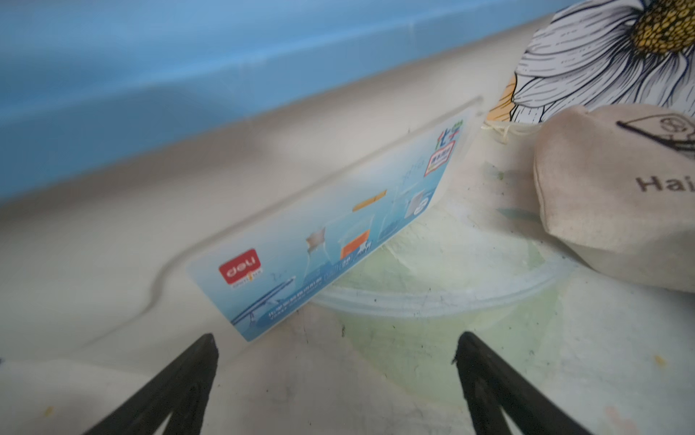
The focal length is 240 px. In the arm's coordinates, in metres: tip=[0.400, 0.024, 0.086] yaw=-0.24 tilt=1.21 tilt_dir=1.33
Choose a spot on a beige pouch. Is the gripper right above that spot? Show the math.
Beige pouch: pixel (614, 164)
Going straight down, the gripper lands at: (340, 386)
Gap right in the picture ≈ 0.217 m
Gap up in the picture ≈ 0.126 m
Picture right, in the arm's axes = (cos(yaw), sin(yaw)) = (cos(-0.24), sin(-0.24)) = (0.971, -0.238)
Picture up, in the arm's axes = (-sin(yaw), cos(yaw)) = (0.238, 0.971)
Move = gap right × picture right + gap up × picture up = 0.217 × (0.971, -0.238) + 0.126 × (0.238, 0.971) = (0.241, 0.071) m
New position = tip + move = (0.400, 0.024) + (0.241, 0.071) = (0.641, 0.095) m
Length of the move = √(0.241² + 0.071²) = 0.251 m
Lined up (within 0.02 m)? 0.251 ≥ 0.02, so no
